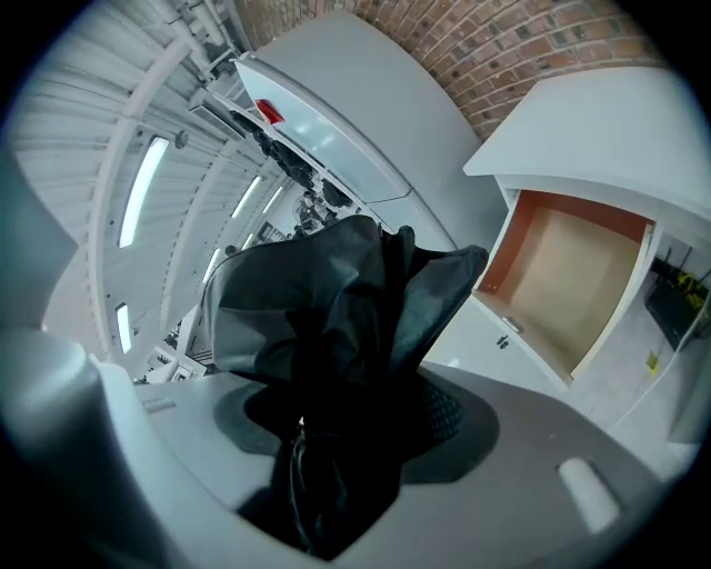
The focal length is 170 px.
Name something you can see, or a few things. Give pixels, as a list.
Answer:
- drawer (568, 277)

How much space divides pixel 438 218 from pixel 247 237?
6.371 metres

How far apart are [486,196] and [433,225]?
1.232 feet

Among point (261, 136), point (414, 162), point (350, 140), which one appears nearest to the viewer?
point (350, 140)

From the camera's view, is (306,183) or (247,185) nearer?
(306,183)

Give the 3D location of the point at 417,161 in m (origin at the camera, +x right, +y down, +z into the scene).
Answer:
(0.237, -0.449, 0.545)

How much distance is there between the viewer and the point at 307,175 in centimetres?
152.4

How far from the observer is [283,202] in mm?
5158

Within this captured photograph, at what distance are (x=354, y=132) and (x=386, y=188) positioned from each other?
250mm

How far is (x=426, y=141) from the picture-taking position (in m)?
0.519

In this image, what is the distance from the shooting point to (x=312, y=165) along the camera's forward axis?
36.78 inches

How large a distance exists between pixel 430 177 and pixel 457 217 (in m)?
0.227

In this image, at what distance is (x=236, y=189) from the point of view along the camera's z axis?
3.345 meters

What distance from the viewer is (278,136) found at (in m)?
0.800

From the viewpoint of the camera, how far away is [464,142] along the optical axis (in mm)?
548

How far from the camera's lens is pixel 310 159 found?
2.951 feet

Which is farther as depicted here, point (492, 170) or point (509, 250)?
point (509, 250)

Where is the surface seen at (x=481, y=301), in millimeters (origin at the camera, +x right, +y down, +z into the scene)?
(269, 49, 306)
